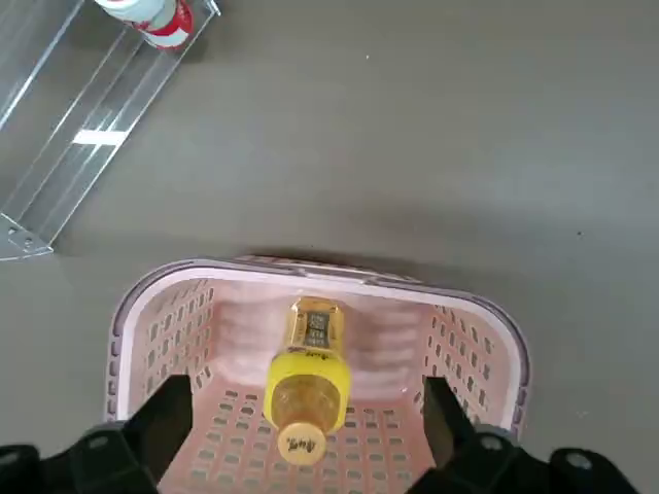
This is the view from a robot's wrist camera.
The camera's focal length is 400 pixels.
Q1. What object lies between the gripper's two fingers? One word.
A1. Bottle

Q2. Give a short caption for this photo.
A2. Gripper over a bottle in a pink basket

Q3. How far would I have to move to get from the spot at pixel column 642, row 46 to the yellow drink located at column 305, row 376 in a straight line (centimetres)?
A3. Roughly 48 cm

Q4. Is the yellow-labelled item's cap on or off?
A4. Its cap is on.

